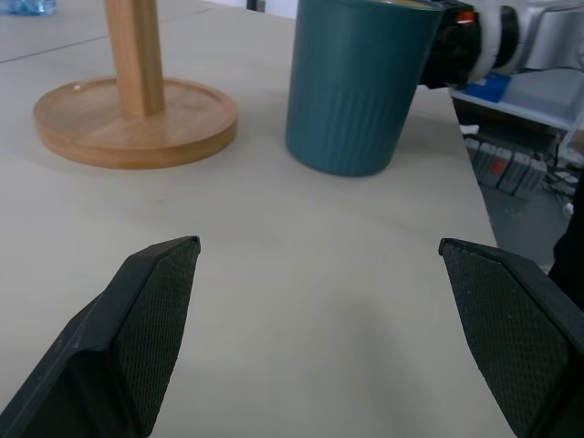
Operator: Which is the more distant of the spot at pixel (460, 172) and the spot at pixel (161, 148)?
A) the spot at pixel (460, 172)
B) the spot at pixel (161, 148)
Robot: A
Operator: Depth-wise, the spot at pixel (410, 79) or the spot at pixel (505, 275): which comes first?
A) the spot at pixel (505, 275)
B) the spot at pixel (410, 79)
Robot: A
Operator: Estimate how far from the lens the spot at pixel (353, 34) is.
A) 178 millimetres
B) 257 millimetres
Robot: A
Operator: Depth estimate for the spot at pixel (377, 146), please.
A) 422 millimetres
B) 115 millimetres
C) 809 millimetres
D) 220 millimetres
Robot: D
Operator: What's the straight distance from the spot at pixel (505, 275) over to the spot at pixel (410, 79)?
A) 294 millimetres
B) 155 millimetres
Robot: B
